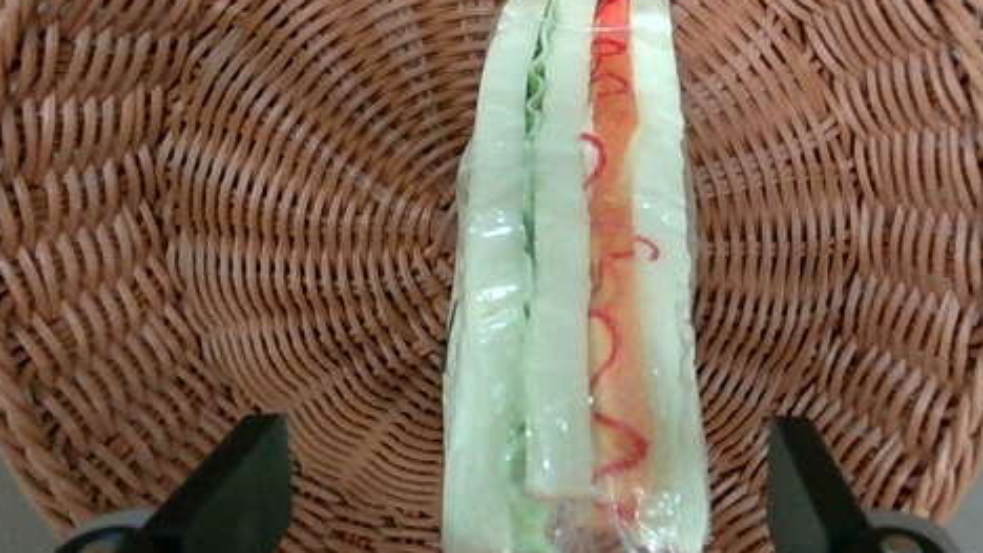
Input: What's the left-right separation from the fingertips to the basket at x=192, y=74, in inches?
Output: 4.4 inches to the left, roughly.
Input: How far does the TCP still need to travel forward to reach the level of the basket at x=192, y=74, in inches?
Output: The basket at x=192, y=74: 3.9 inches.
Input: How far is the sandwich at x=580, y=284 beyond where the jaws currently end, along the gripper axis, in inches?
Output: That'd be 0.4 inches.
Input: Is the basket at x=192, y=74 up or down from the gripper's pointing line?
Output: Move the gripper up.
